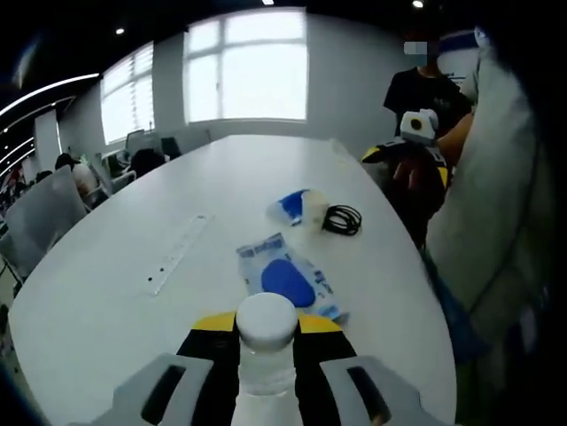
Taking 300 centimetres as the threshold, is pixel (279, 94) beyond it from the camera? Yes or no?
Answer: No.
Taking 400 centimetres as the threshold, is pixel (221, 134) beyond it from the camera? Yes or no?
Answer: No.
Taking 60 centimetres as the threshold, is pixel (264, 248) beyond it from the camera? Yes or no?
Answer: No.
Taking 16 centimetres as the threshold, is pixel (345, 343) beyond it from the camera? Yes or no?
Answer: No.
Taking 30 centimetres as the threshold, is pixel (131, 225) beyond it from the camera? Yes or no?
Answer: Yes.
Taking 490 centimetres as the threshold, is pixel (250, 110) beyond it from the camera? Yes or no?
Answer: No.
